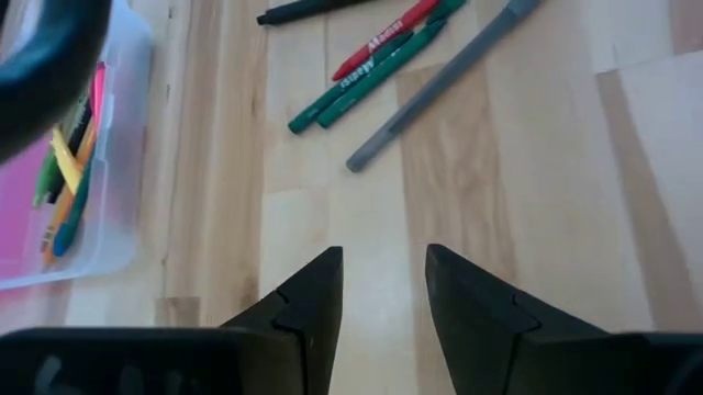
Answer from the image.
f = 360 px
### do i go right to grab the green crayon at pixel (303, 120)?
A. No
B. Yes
A. No

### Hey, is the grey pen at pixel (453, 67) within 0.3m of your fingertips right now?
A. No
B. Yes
B. Yes

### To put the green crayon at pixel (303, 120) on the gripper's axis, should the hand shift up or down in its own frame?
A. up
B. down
A. up

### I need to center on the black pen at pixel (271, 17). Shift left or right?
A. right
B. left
B. left

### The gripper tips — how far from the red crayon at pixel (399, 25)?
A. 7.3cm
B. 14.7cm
B. 14.7cm

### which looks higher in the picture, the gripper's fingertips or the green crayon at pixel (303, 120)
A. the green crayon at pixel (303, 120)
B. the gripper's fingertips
A. the green crayon at pixel (303, 120)

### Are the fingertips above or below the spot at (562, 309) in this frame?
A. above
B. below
A. above

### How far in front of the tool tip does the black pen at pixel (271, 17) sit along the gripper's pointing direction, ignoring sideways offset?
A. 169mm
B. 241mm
A. 169mm

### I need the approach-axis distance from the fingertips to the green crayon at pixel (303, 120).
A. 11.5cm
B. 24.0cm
A. 11.5cm

